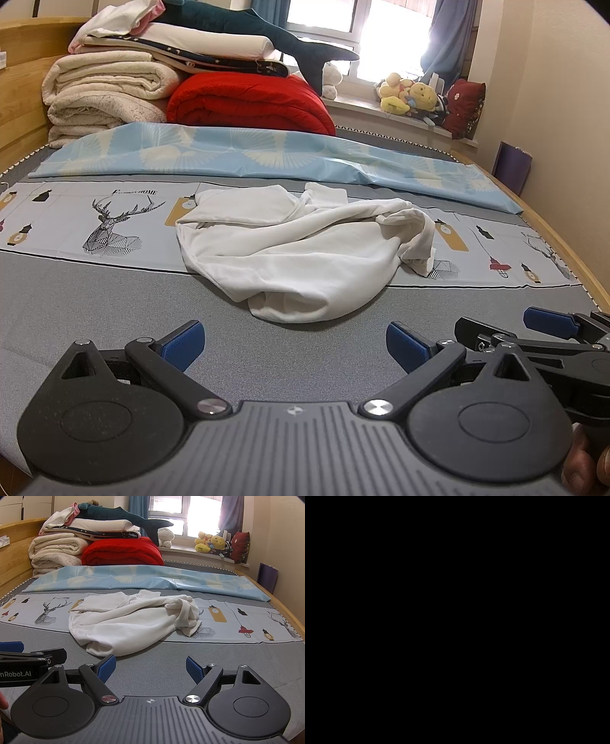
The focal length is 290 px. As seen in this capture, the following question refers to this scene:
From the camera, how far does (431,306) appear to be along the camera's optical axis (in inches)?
16.95

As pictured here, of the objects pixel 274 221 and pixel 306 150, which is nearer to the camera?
pixel 274 221

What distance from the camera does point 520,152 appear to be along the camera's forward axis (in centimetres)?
109.3

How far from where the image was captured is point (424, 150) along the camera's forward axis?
4.403ft

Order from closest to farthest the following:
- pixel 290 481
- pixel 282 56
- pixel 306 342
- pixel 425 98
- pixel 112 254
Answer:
pixel 290 481 → pixel 306 342 → pixel 112 254 → pixel 282 56 → pixel 425 98

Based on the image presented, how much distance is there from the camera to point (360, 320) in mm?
390

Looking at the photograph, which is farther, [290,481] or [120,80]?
[120,80]

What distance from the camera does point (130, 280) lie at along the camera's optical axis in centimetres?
37.5

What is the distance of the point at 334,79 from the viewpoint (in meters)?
1.27

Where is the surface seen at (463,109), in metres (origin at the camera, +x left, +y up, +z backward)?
(-0.922, 0.837, -1.258)

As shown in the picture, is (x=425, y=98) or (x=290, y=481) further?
(x=425, y=98)

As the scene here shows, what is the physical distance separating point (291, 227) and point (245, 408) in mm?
435

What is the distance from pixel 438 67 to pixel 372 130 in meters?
0.89

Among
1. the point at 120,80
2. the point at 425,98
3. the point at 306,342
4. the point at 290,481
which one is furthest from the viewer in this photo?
the point at 425,98

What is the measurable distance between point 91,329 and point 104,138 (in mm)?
731

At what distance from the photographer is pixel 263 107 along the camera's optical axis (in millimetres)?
792

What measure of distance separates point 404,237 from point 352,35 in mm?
2156

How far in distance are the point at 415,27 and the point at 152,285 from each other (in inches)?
100.33

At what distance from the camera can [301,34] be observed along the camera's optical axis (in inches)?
69.96

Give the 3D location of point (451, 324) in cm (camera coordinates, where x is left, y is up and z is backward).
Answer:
(-24.2, -10.6, -40.2)

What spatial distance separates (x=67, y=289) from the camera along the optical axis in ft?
1.08

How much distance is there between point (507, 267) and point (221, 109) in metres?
0.93

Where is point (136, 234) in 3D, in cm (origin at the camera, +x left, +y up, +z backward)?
(30.0, 4.2, -46.1)
